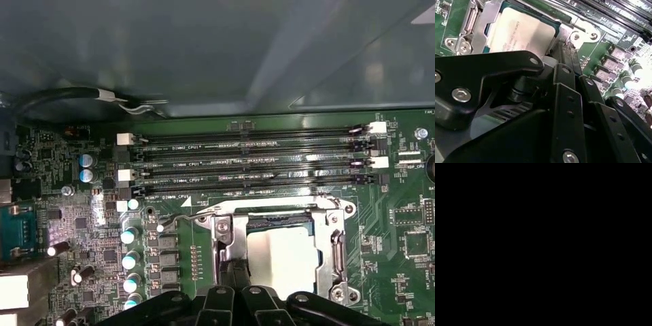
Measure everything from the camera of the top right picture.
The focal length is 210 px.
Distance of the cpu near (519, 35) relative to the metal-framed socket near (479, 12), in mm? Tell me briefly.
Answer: approx 32 mm
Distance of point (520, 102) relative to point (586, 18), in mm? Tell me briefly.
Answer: approx 78 mm
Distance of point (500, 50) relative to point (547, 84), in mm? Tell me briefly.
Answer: approx 60 mm
